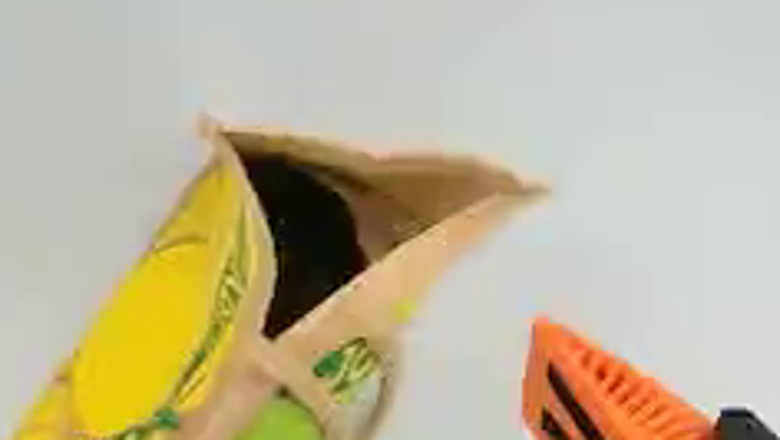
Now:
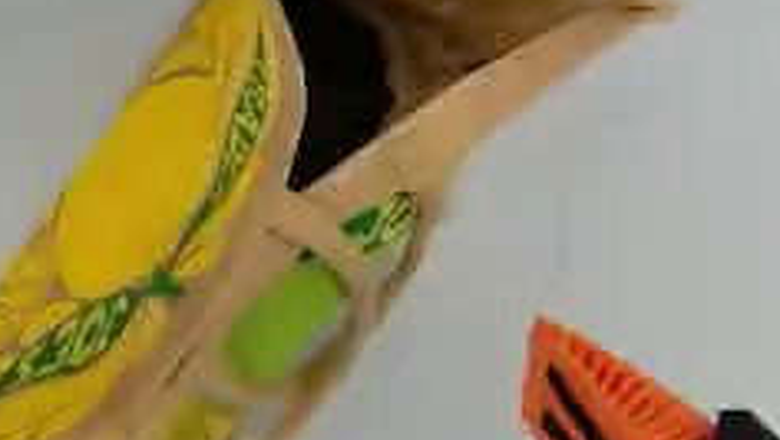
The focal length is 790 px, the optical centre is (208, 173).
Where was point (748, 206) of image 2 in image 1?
[684, 354]
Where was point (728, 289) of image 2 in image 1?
hidden
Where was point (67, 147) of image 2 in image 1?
[82, 307]
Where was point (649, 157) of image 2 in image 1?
[591, 311]
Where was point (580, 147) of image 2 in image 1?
[529, 303]
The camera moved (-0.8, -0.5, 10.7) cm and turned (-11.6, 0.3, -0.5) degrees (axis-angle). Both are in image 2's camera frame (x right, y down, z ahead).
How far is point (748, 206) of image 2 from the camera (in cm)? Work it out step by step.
In image 1: (684, 354)
Lens distortion: small
With the camera's turn undone = (684, 354) rotated by (11.6, -0.3, 0.5) degrees = (665, 195)
Parallax in x = 665 - 748 = -83 px
Pixels from centre = 665 - 208 = 457 px
Depth = (focal length × move right - pixels from centre × move ahead) / parallax = (790 × (-0.8) - 457 × 10.7) / (-83) = (-632 - 4889.9) / (-83) = -5521.9 / (-83) = 66.5 cm
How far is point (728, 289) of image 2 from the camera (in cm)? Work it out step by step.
In image 1: hidden, so can't triangulate
Depth ≈ 64.9 cm
